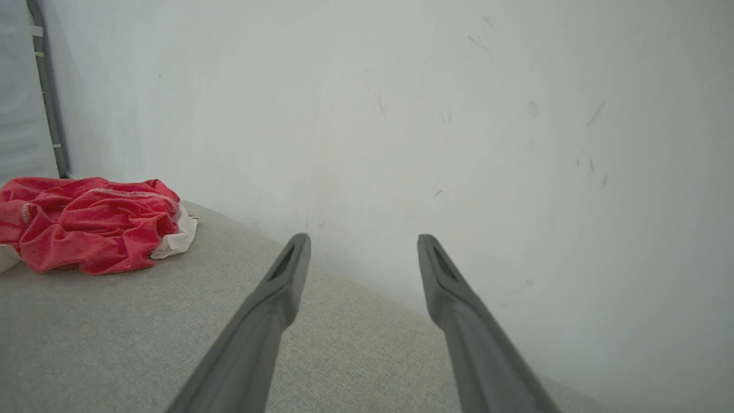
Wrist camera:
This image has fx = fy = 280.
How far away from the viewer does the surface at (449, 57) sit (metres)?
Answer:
0.354 m.
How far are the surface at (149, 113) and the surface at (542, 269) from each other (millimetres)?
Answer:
1006 mm.
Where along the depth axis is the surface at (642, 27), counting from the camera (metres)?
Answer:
0.257 m.
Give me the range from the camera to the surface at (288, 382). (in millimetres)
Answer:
210 mm.
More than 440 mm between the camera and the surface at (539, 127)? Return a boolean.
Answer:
False
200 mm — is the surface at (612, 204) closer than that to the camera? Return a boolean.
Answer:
False
